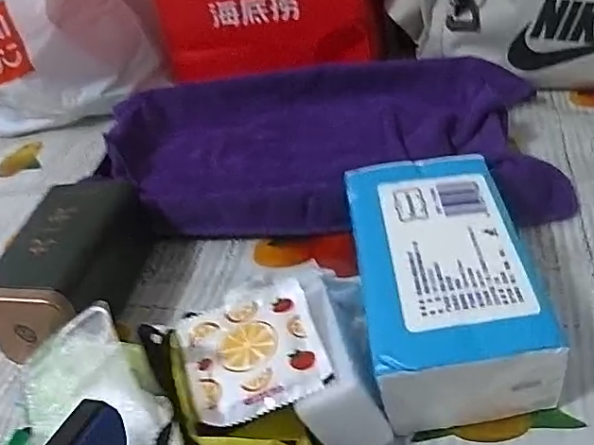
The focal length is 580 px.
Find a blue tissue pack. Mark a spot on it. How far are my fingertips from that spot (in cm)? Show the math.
Where the fingertips would meet: pixel (378, 399), depth ~ 12.9 cm
Blue tissue pack: pixel (450, 281), depth ~ 28.3 cm
Ahead = object depth - fingertip depth = 28.3 - 12.9 = 15.4 cm
Right of the fingertips ~ 3.6 cm
Down from the fingertips ~ -1.6 cm
Distance = sqrt(ahead**2 + right**2 + down**2) = sqrt(15.4**2 + 3.6**2 + (-1.6)**2) = 15.9 cm
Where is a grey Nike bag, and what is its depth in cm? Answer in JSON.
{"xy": [568, 2], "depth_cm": 49.6}
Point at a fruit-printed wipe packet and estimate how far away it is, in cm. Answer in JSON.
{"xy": [253, 352], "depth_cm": 25.9}
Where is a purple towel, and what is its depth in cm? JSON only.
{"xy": [287, 155], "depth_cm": 49.3}
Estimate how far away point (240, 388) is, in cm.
24.9
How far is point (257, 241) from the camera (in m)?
0.411
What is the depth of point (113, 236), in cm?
35.3
